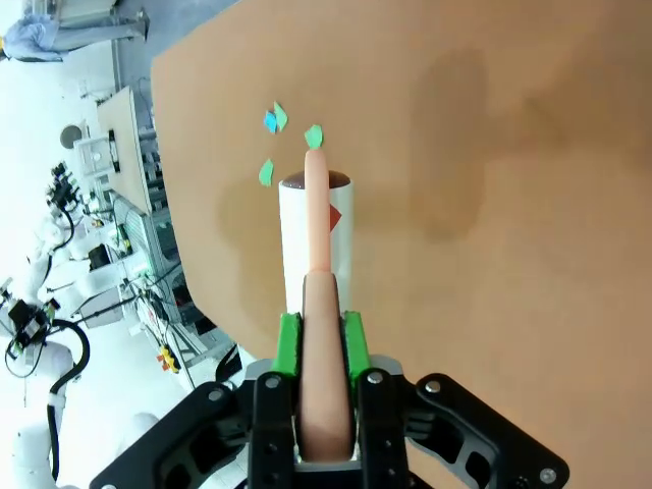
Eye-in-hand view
**Question:** Which is nearest the camera out of the spot at pixel <106, 406> and the spot at pixel <286, 464>?
**Answer:** spot at pixel <286, 464>

**Question:** Could you check if the spot at pixel <147, 171> is closer to the camera than 300 centimetres? (yes/no)
**Answer:** yes

**Question:** Camera distance of the spot at pixel <460, 448>? Report lengths in centimetres.
**Answer:** 9.2

**Question:** What's nearer the camera in this picture, the spot at pixel <468, 451> or the spot at pixel <76, 397>?
**Answer:** spot at pixel <468, 451>

